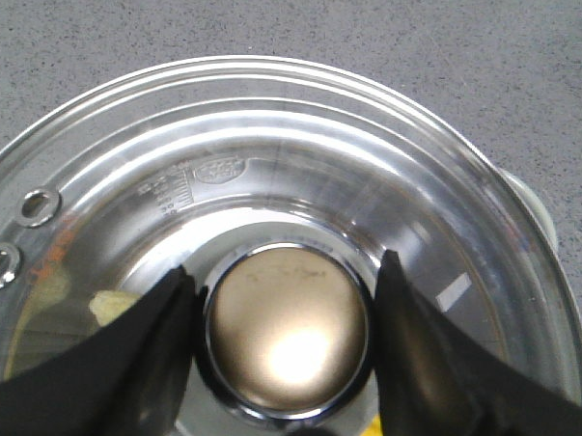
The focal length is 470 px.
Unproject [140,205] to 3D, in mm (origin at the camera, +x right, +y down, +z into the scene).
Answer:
(-62, -5, 196)

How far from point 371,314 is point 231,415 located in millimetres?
39

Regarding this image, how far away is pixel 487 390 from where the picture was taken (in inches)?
2.86

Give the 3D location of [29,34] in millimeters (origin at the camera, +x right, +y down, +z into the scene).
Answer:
(-216, -152, 391)

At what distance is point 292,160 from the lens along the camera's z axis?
7.94 inches

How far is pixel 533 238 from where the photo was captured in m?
0.178

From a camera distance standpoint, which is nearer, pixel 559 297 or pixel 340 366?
pixel 340 366

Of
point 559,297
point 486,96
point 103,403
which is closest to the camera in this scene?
point 103,403

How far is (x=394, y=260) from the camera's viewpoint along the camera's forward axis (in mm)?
116

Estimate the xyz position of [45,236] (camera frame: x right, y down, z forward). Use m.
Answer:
(-0.092, 0.007, 0.180)

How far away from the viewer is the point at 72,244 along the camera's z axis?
7.28 inches

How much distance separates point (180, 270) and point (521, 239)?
5.24 inches

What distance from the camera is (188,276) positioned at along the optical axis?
0.358 ft

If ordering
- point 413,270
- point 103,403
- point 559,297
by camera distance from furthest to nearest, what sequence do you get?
1. point 413,270
2. point 559,297
3. point 103,403

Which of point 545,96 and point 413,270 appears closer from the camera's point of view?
point 413,270

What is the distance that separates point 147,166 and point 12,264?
0.060 metres

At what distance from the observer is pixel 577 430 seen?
0.210ft

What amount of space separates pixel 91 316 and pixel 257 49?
0.287 m

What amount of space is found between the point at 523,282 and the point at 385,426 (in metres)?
0.101

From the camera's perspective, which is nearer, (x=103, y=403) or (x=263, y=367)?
(x=103, y=403)

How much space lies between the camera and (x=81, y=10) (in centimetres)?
40.6

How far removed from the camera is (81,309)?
7.62 inches

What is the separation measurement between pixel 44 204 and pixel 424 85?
0.333 m
